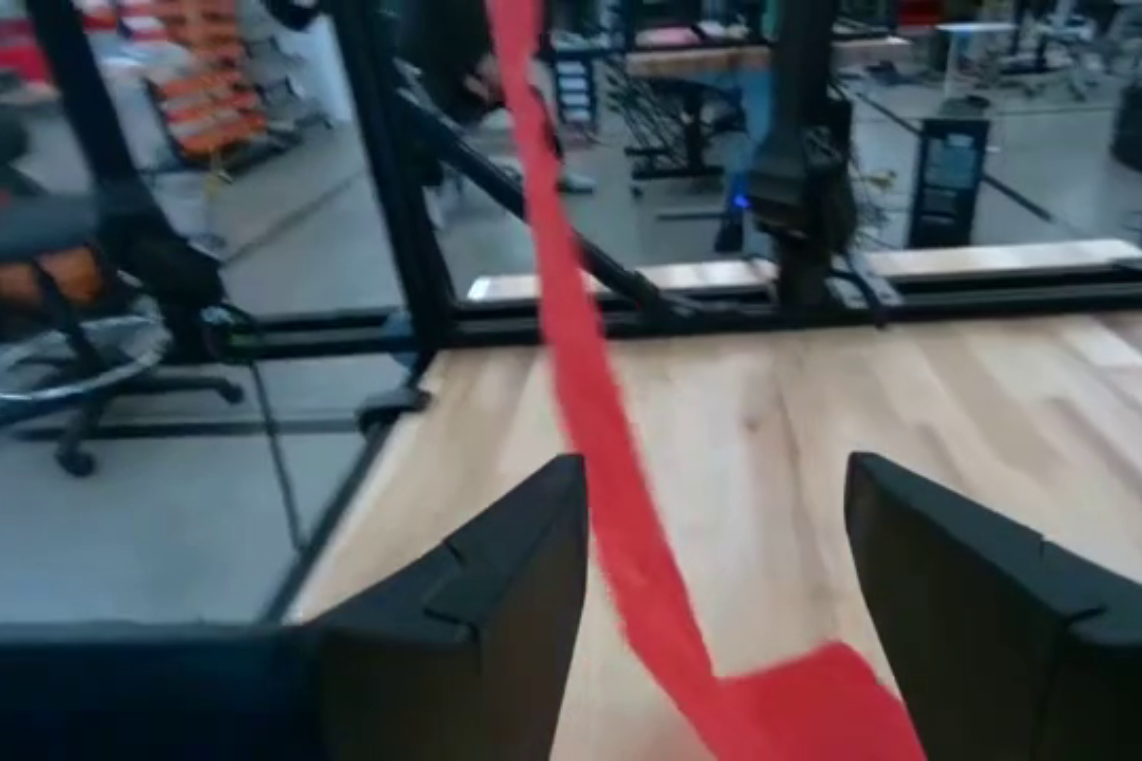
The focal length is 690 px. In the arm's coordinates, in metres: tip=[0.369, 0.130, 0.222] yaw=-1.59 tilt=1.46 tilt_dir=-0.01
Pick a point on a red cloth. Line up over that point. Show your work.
Red cloth: at (811, 709)
Where the gripper would land: below the picture
Error right in the picture ≈ 0.043 m
Error up in the picture ≈ 0.126 m
Picture right, in the arm's axes = (cos(yaw), sin(yaw)) = (cos(-1.59), sin(-1.59)) = (-0.019, -1.000)
Picture up, in the arm's axes = (-sin(yaw), cos(yaw)) = (1.000, -0.019)
Move = error right × picture right + error up × picture up = 0.043 × (-0.019, -1.000) + 0.126 × (1.000, -0.019) = (0.125, -0.045) m
New position = tip + move = (0.369, 0.130) + (0.125, -0.045) = (0.494, 0.085) m
Distance to move = √(0.125² + (-0.045)²) = 0.133 m
Lined up to begin with (within 0.02 m)? 0.133 ≥ 0.02, so no
